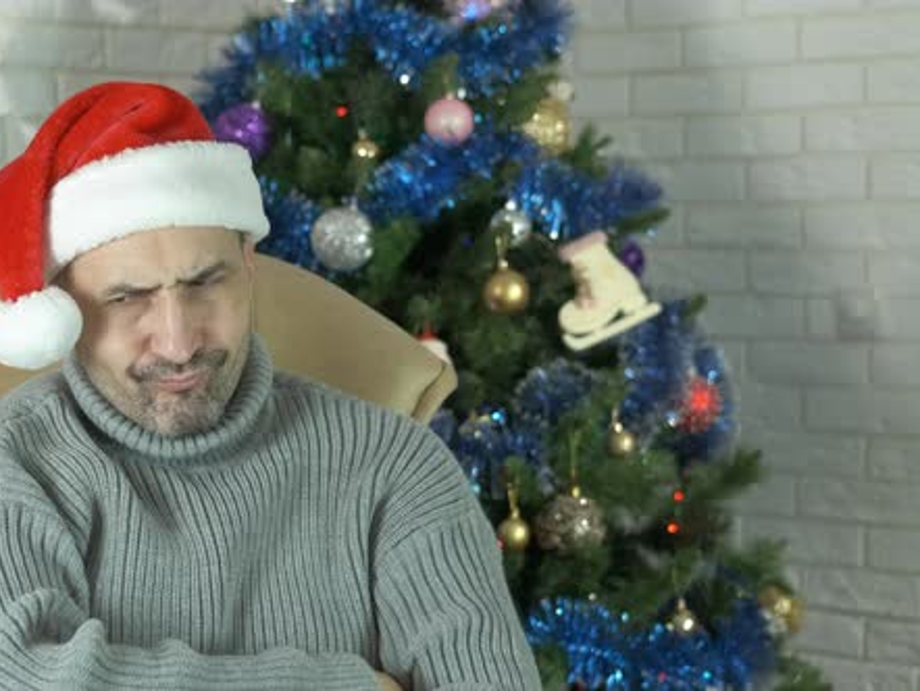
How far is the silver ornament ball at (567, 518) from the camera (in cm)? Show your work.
Edge pixels: (536, 525), (606, 525)
Actual size ≈ 11.1 cm
Size in pixels = 606 - 536 = 70 px
Focal length ≈ 1670 px
Depth = focal length · actual size / size in pixels = 1670 · 11.1 / 70 = 264.8 cm
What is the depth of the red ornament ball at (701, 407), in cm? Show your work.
Edge pixels: (697, 375), (697, 433)
Actual size ≈ 9.9 cm
Size in pixels = 433 - 375 = 58 px
Depth = focal length · actual size / size in pixels = 1670 · 9.9 / 58 = 285.1 cm
